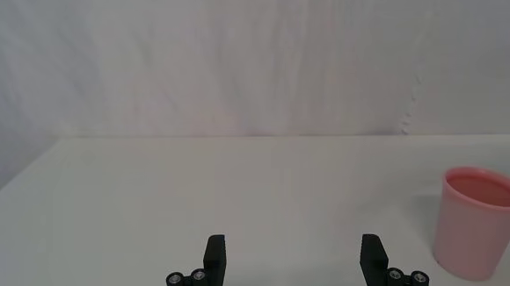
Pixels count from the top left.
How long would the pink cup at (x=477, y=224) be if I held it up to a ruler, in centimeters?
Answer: It comes to about 10.7 centimeters.
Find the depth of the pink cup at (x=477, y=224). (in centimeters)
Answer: Roughly 30.5 centimeters.
